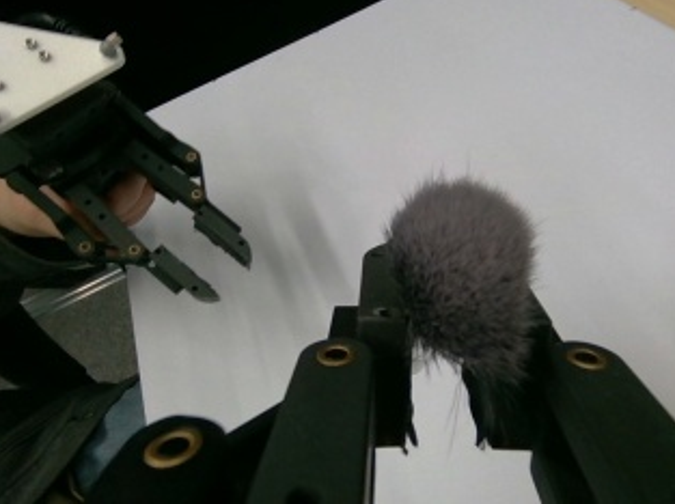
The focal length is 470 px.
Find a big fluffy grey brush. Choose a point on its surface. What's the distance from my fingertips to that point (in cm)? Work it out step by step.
Where the fingertips would meet: pixel (422, 272), depth ≈ 11.2 cm
Big fluffy grey brush: pixel (460, 233), depth ≈ 8.3 cm
Forward = object depth - fingertip depth = 8.3 - 11.2 = -2.9 cm
Right of the fingertips ≈ 0.4 cm
Down from the fingertips ≈ -0.9 cm
Total distance = √(forward² + right² + down²) = √((-2.9)² + 0.4² + (-0.9)²) = 3.1 cm
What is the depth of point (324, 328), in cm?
31.5
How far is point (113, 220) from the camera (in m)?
0.244
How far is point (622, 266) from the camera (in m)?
0.288
